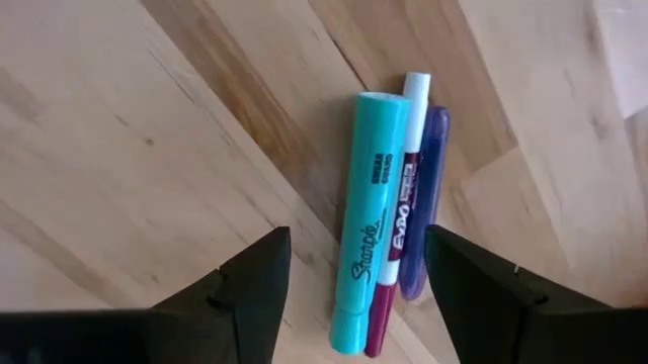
If we only count the gripper's forward direction, how far is the teal marker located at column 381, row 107 from the fingertips? Report lengths in inches. Return JSON.
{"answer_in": 0.6}
What lateral and vertical jog brings the TCP onto the line toward the teal marker? Report lengths in inches. Return JSON. Positive means right and up.
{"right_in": 0.2, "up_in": 1.6}
